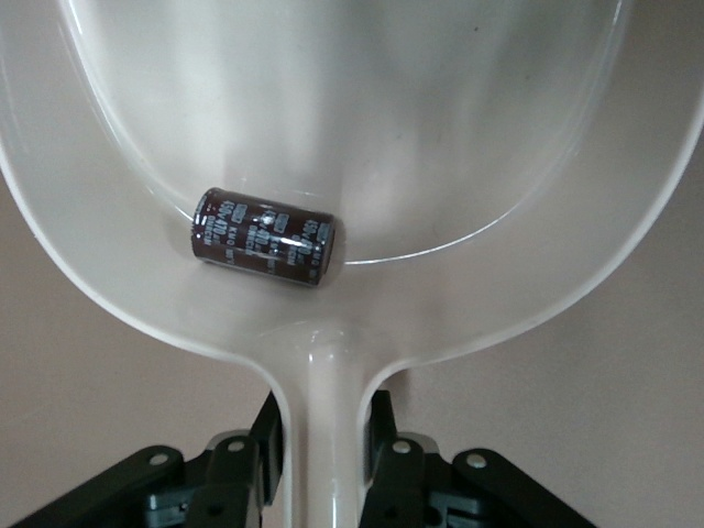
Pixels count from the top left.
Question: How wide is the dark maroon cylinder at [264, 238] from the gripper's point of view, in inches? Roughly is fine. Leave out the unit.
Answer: 1

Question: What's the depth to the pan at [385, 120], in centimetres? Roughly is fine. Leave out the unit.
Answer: 17

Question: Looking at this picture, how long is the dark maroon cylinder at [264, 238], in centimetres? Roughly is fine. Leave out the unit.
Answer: 6

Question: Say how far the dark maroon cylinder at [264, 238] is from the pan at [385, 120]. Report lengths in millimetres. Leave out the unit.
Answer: 69

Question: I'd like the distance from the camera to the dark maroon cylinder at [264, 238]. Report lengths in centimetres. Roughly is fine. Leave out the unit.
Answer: 17

